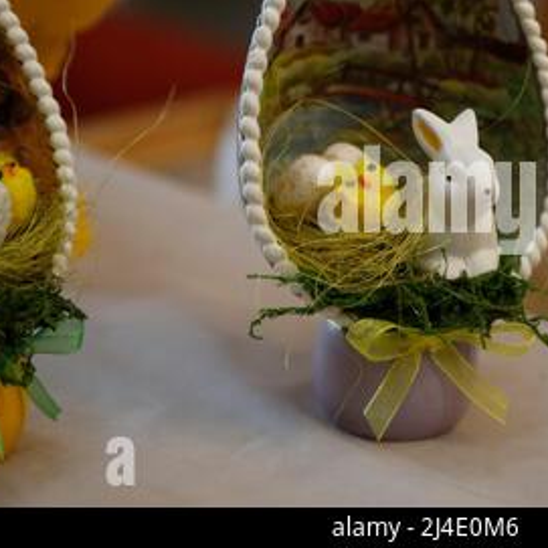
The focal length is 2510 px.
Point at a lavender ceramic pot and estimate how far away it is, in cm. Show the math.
Position in the image: (362, 383)
Edge pixels: (314, 371), (464, 415)
Size in the image = sqrt((464 - 314)^2 + (415 - 371)^2) = 156 px
Actual size ≈ 4.3 cm
Distance from the camera = focal length * actual size / size in the image = 2510 * 4.3 / 156 = 69.2 cm
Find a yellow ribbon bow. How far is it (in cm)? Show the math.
Position in the image: (441, 354)
Edge pixels: (356, 350), (530, 346)
Size in the image = sqrt((530 - 356)^2 + (350 - 346)^2) = 174 px
Actual size ≈ 4.7 cm
Distance from the camera = focal length * actual size / size in the image = 2510 * 4.7 / 174 = 67.8 cm
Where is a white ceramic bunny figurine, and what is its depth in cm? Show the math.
Position in the image: (458, 197)
Edge pixels: (449, 124), (468, 276)
Size in the image = sqrt((468 - 449)^2 + (276 - 124)^2) = 153 px
Actual size ≈ 4.1 cm
Distance from the camera = focal length * actual size / size in the image = 2510 * 4.1 / 153 = 67.3 cm
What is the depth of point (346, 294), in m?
0.679
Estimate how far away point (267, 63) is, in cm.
67.9
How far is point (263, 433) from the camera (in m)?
0.699
